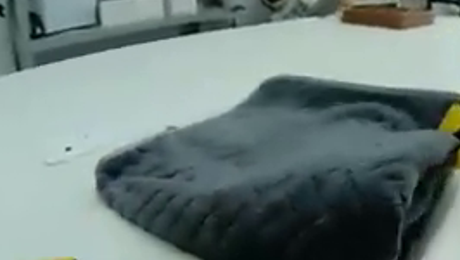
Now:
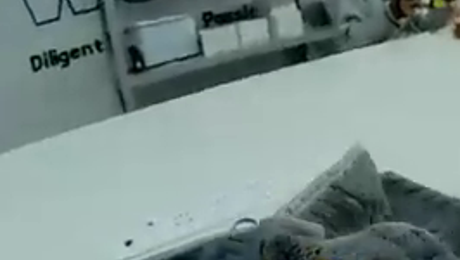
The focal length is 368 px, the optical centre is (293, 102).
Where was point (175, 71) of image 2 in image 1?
[71, 40]
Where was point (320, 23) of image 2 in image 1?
[213, 4]
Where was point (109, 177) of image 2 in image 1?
[36, 110]
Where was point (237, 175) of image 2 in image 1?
[153, 106]
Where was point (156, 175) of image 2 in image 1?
[80, 108]
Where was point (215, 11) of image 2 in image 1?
out of view
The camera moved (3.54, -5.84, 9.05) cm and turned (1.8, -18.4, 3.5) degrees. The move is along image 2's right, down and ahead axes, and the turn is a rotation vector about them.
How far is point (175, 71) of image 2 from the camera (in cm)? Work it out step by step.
Same point in image 1: (71, 40)
Lens distortion: too large to triangulate
Estimated depth ≈ 203.4 cm
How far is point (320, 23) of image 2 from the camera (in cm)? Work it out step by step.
Same point in image 1: (213, 4)
Lens distortion: small
Corrected for the turn = (213, 4) rotated by (-1.8, 18.4, -3.5) degrees = (327, 19)
Parallax in x = 327 − 320 = 7 px, too small to triangulate
Estimated depth ≈ 297.5 cm
